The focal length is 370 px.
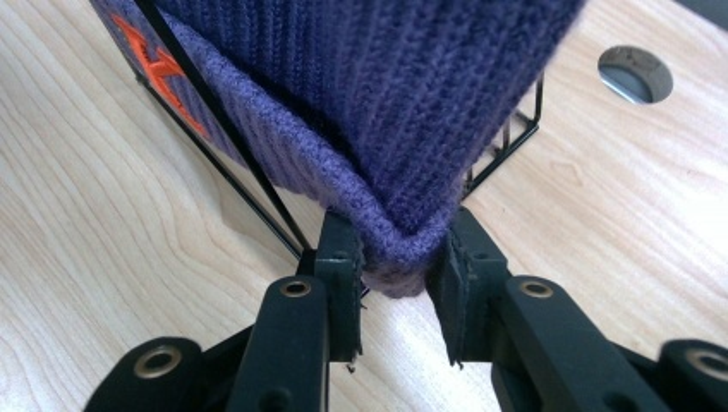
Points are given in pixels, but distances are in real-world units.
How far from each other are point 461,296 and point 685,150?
23.9cm

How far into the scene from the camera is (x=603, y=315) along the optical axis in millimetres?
185

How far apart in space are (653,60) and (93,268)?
0.365 m

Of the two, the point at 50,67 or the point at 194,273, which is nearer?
the point at 194,273

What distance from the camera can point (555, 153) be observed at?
0.220 metres

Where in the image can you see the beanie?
(378, 103)

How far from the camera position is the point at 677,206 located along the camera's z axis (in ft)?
0.688

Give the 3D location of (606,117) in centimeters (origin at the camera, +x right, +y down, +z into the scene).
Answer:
(15.3, -5.6, 23.2)

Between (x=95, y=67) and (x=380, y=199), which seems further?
(x=95, y=67)

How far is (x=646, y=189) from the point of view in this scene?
213 mm

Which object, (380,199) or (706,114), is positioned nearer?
(380,199)

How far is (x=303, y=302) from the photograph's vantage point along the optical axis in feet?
0.210

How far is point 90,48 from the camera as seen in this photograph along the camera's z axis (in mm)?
238

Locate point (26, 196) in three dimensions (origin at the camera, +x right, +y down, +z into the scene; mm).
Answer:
(-180, -6, 198)

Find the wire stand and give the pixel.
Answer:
(258, 198)

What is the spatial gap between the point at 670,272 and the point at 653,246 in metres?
0.015

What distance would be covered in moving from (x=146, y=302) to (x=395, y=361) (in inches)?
4.85

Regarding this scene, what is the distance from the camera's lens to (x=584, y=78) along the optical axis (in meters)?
0.244

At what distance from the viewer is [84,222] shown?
19.4cm
